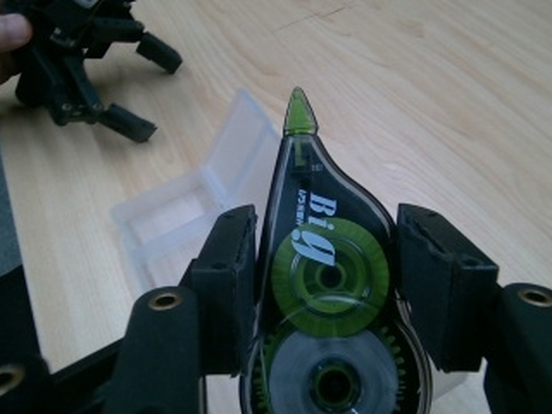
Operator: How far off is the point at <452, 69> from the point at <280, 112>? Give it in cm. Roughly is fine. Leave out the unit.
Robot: 18
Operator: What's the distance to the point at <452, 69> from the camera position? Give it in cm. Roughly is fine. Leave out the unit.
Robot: 36
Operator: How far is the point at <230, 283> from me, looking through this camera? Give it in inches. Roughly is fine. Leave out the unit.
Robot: 3
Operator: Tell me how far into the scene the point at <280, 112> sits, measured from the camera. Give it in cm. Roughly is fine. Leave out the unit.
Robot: 34
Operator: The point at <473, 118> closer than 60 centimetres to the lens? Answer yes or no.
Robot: yes
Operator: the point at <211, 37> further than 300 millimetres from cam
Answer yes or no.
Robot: yes
